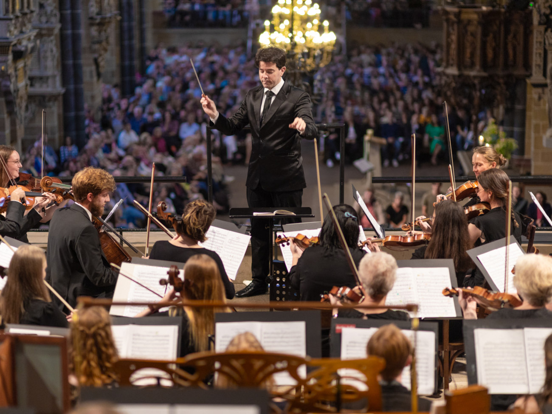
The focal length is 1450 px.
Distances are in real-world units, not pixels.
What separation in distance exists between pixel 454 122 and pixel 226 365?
84.5 ft

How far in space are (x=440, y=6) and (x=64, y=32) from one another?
7.82m

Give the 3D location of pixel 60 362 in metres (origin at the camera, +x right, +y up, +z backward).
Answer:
(-0.69, -0.50, -4.68)

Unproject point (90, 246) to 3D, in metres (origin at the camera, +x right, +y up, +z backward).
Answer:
(-0.96, -0.20, -7.49)

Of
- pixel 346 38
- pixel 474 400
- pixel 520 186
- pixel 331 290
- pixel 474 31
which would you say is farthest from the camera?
pixel 346 38

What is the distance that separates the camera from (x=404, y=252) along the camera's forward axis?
10.7 m

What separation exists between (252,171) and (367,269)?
11.1ft

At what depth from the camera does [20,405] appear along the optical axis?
4.72m

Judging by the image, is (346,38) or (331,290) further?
(346,38)

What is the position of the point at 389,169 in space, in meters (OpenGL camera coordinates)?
(2.51, 0.82, -32.03)

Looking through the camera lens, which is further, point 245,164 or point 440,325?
point 245,164

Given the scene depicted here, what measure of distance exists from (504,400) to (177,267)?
1581 mm

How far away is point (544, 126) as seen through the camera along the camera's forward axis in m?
26.7

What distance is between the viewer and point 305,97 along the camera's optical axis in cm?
930

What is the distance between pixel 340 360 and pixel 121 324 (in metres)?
1.45

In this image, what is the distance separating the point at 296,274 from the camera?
7.35 meters

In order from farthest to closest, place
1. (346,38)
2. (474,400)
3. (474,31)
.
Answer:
1. (346,38)
2. (474,31)
3. (474,400)

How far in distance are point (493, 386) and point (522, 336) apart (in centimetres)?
23

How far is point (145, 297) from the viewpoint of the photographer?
7.00 m

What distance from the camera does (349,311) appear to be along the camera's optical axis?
20.1 feet

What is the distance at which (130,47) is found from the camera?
46.1 metres

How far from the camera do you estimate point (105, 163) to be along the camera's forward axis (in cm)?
2420

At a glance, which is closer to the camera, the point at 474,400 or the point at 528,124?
the point at 474,400
